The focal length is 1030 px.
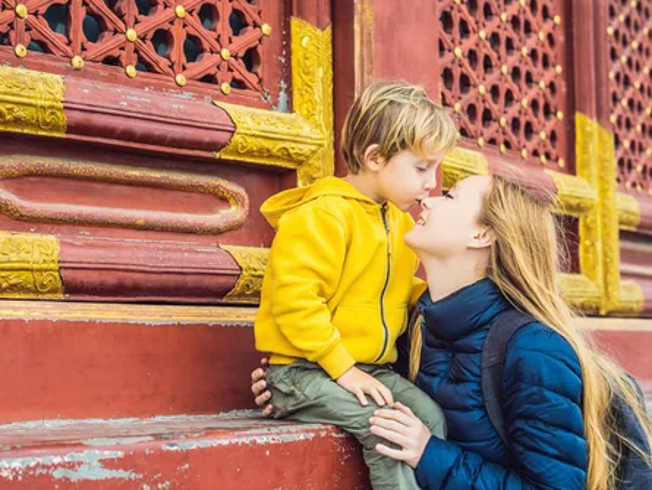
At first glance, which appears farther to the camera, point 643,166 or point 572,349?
point 643,166

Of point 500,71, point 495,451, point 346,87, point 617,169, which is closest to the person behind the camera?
point 495,451

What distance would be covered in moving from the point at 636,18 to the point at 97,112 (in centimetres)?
311

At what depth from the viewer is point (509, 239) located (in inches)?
98.1

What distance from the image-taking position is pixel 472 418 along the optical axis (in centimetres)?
239

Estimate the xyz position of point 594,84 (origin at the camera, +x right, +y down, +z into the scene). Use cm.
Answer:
(112, -67, 434)

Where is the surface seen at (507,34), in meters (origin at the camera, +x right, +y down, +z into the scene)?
(0.69, -0.80, 3.94)

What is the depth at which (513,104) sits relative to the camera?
13.0 ft

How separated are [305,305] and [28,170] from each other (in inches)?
29.4

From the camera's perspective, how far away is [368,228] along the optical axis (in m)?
2.57

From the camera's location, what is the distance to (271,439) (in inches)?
88.1

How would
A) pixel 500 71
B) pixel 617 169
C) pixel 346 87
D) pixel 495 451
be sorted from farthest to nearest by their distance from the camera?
pixel 617 169, pixel 500 71, pixel 346 87, pixel 495 451

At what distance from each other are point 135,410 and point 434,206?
889 millimetres

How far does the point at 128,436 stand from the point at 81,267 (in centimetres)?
58

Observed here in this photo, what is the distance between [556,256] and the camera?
102 inches

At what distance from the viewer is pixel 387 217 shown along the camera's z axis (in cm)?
268

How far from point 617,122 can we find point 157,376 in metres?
2.79

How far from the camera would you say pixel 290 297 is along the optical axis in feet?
7.74

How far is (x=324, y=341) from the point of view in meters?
2.36

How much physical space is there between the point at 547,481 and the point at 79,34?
1550 mm

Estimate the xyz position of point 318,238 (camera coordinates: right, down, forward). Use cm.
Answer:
(-2, -2, 242)

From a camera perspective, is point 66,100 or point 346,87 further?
point 346,87
